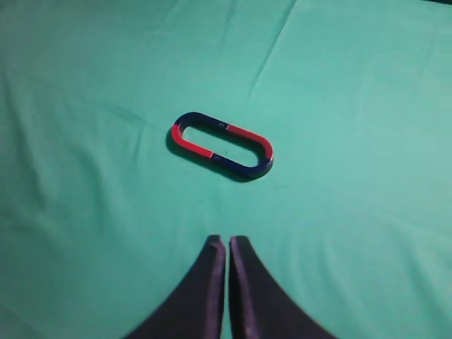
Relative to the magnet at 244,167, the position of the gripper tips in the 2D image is lower.
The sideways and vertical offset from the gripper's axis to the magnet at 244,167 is 33 millimeters to the right and 138 millimeters down.
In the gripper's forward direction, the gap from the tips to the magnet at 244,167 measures 329 millimeters.
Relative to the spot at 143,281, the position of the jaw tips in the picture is higher.
